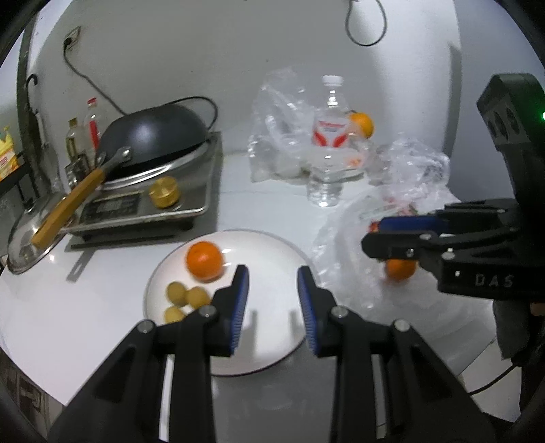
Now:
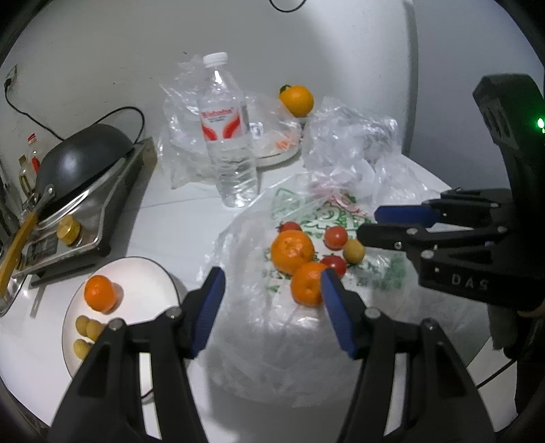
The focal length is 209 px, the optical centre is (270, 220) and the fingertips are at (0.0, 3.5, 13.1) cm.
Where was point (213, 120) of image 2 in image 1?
[327, 129]
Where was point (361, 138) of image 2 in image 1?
[423, 167]
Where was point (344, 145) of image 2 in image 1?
[413, 170]
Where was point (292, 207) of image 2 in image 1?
[374, 212]
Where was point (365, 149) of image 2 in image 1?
[424, 175]
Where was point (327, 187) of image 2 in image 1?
[402, 200]
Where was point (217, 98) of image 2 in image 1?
[332, 113]
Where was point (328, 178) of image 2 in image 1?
[403, 193]
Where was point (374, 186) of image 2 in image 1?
[431, 204]
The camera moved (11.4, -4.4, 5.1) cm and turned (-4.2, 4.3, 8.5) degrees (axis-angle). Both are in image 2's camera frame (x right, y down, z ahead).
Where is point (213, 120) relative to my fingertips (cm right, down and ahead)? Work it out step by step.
Same point in image 1: (327, 129)
Lens distortion: too large to triangulate
Estimated depth ≈ 23.3 cm
Right of the camera ≈ -7.2 cm
Down from the camera ≈ -12.5 cm
From the fingertips = (right, down, depth) - fingertips = (-7.2, -12.5, 23.3) - (0.0, 3.5, 13.1) = (-7.2, -16.0, 10.2) cm
Between the fingers? no
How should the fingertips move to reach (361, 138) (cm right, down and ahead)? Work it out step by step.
Same point in image 1: (423, 167)
Lens distortion: too large to triangulate
Estimated depth ≈ 25.5 cm
Right of the camera ≈ 12.7 cm
Down from the camera ≈ -11.4 cm
From the fingertips = (right, down, depth) - fingertips = (12.7, -11.4, 25.5) - (0.0, 3.5, 13.1) = (12.7, -14.9, 12.4) cm
Between the fingers? no
